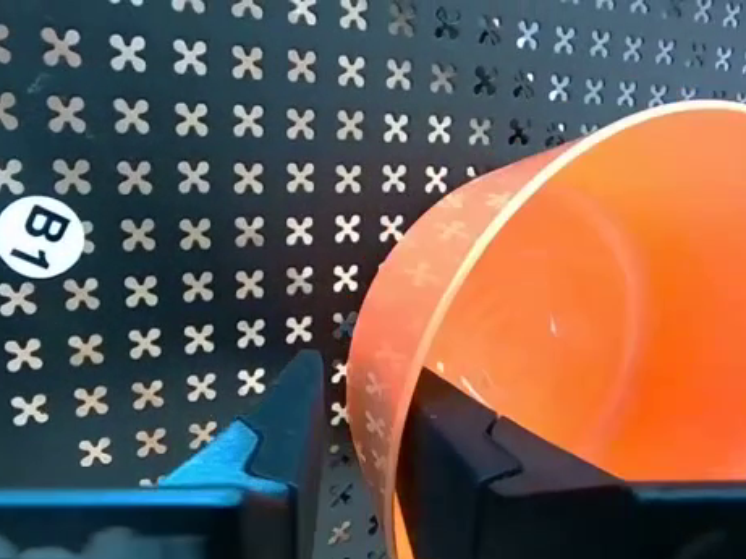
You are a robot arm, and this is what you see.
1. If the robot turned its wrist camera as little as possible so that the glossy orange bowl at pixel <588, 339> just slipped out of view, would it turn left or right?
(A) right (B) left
(B) left
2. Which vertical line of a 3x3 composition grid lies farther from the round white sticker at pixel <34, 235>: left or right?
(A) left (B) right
(B) right
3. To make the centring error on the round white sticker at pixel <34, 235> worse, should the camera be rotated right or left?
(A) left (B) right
(B) right
